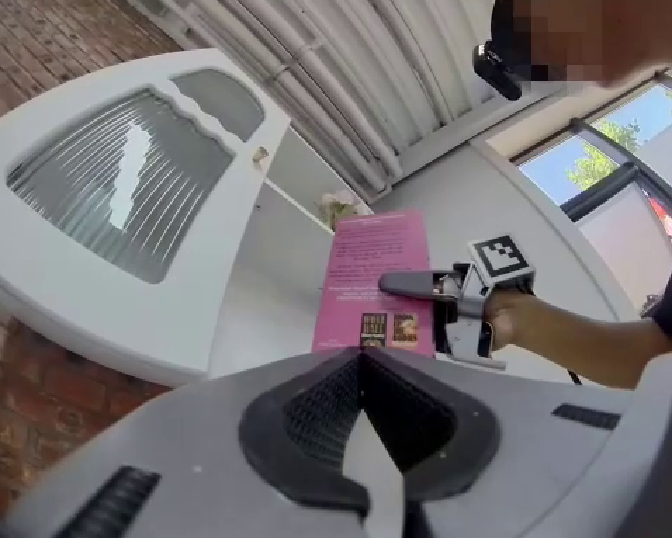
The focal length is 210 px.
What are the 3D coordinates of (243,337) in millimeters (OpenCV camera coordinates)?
(-210, 159, 470)

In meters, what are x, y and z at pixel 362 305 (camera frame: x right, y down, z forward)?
(0.037, 0.053, 0.303)

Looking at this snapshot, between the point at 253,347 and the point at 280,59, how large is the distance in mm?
1339

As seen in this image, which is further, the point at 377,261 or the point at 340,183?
the point at 340,183

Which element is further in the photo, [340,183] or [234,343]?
[340,183]

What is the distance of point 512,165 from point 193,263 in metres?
1.732

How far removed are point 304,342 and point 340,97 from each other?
122.9cm

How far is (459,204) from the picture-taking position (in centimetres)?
125.2

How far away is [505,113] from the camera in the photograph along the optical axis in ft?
3.631

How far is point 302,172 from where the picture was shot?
68.9cm

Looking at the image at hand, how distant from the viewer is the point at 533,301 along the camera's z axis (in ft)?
0.622

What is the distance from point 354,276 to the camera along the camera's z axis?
328 mm

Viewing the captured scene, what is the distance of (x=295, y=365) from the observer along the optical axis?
93 millimetres

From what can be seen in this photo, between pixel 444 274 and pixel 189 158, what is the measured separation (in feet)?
1.226

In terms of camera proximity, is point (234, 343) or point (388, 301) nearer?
point (388, 301)

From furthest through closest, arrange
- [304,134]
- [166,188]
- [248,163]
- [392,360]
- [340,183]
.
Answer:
1. [304,134]
2. [340,183]
3. [248,163]
4. [166,188]
5. [392,360]

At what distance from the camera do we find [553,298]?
70.0 cm

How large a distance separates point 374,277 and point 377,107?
5.446 feet

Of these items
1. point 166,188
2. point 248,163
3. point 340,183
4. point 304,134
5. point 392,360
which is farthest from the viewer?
point 304,134

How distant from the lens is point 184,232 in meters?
0.202

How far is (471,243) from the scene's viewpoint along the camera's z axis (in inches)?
9.22

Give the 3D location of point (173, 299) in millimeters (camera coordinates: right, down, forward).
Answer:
(-145, 31, 171)

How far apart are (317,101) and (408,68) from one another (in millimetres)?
834
